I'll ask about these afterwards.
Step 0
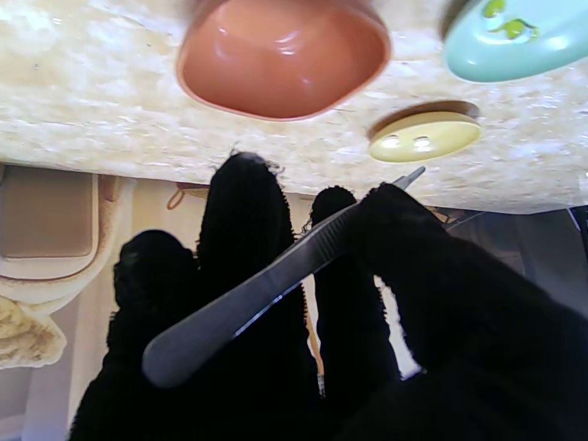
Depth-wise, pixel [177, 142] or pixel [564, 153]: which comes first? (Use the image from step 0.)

It looks like pixel [177, 142] is nearer.

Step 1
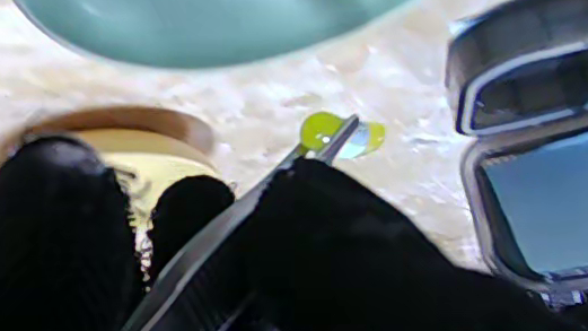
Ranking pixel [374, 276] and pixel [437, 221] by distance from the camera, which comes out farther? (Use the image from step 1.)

pixel [437, 221]

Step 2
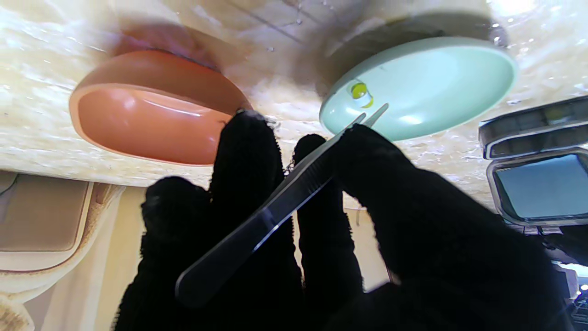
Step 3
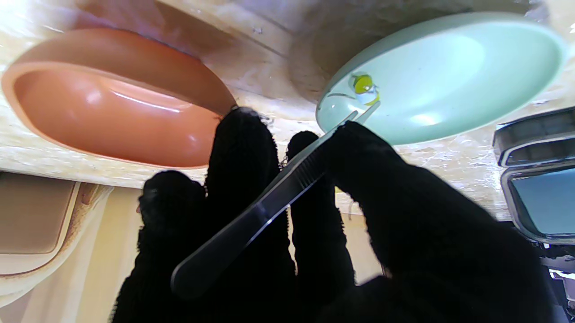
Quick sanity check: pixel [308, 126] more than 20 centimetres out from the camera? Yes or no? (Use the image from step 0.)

yes

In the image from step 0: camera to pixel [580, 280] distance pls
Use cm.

Close to 82.8 centimetres.

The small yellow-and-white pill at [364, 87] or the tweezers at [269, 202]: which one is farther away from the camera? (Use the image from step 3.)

The small yellow-and-white pill, I'd say.

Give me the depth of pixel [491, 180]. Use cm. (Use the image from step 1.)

Roughly 26.3 centimetres from the viewpoint.

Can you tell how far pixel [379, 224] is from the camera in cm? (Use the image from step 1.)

Roughly 8.3 centimetres from the viewpoint.

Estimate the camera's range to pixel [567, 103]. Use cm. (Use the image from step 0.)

The camera is 29.6 centimetres from pixel [567, 103].

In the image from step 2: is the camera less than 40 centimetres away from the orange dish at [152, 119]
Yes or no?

yes

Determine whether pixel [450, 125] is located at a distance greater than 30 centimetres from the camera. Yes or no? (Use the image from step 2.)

no

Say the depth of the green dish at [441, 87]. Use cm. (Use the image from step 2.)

Approximately 15.2 centimetres.

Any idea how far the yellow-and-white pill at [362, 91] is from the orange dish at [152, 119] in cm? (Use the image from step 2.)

That's roughly 13.7 centimetres.

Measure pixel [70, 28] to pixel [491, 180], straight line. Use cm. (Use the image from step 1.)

About 17.7 centimetres apart.

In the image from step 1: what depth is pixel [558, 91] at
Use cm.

Close to 24.5 centimetres.

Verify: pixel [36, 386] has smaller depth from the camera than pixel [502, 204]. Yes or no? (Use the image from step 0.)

yes

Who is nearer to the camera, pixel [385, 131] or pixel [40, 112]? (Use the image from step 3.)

Pixel [40, 112], it seems.

